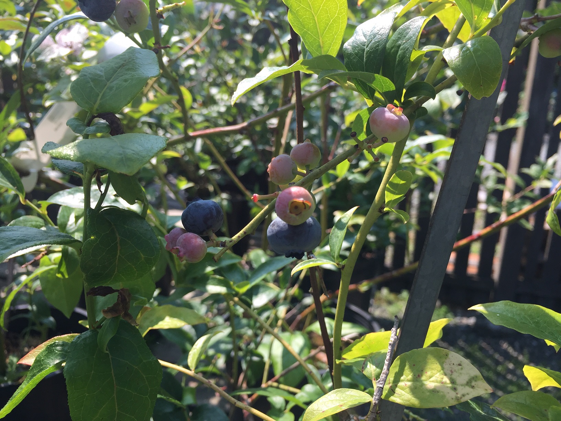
**Tell which is farther away: the pink unripe blueberry near x=389, y=123 or the green stem near x=353, y=258.**
green stem

